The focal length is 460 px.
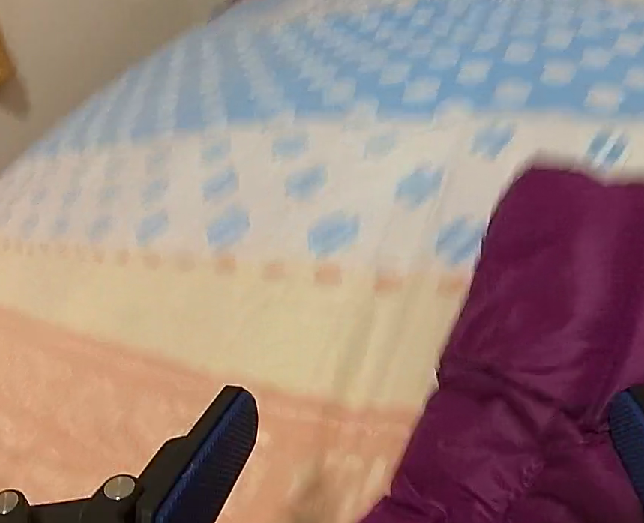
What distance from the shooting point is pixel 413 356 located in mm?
182

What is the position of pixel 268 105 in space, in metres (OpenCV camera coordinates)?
(-0.055, -0.144, 0.414)

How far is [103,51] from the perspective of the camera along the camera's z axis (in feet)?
5.07

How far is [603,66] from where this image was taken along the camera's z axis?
321 mm

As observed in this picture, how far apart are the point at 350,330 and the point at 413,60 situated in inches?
12.23

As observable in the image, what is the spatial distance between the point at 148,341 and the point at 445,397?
6.55 inches

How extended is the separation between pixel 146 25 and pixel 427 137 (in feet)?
6.17

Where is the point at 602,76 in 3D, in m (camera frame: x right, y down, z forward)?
(0.223, -0.157, 0.307)

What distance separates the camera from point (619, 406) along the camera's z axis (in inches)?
3.46

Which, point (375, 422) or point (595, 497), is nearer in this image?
point (595, 497)

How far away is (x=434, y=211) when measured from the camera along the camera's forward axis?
0.24 meters

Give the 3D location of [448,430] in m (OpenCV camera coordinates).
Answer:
(0.036, 0.051, 0.128)

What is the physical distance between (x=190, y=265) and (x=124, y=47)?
178.4 centimetres

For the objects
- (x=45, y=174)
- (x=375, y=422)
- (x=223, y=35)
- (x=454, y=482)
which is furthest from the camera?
(x=223, y=35)

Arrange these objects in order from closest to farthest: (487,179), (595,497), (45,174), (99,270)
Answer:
(595,497), (487,179), (99,270), (45,174)

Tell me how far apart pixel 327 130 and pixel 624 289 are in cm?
25.2

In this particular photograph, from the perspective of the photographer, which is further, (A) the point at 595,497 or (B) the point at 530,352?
(B) the point at 530,352

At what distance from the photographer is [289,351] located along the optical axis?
0.667 ft

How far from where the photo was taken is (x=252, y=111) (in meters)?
0.41

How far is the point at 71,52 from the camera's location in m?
1.42

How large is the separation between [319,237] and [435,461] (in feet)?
0.49

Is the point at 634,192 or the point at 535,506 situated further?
the point at 634,192

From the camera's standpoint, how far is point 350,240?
0.24 m
